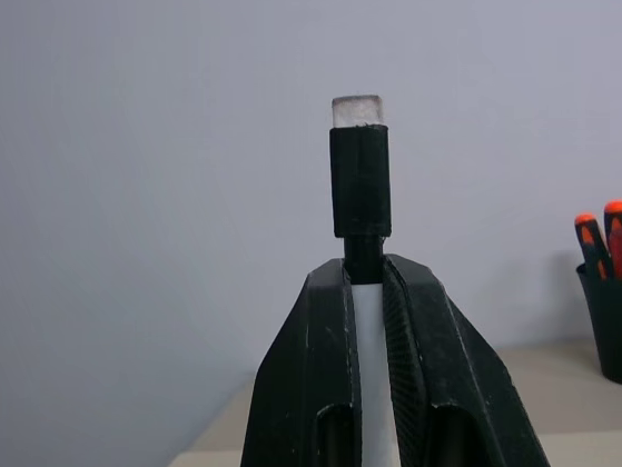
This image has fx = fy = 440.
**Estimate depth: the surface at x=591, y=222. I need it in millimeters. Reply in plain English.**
Relative to the camera, the surface at x=591, y=222 sits at a depth of 484 millimeters.

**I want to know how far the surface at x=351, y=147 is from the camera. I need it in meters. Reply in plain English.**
The distance from the camera to the surface at x=351, y=147 is 0.097 meters.

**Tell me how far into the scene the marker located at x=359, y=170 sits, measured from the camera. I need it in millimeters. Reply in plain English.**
From the viewpoint of this photo, the marker located at x=359, y=170 is 97 millimeters away.

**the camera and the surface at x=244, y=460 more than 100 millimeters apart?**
nope

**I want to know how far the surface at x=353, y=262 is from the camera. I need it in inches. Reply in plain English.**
From the lens, the surface at x=353, y=262 is about 3.9 inches away.

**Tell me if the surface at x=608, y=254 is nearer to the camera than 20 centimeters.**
nope

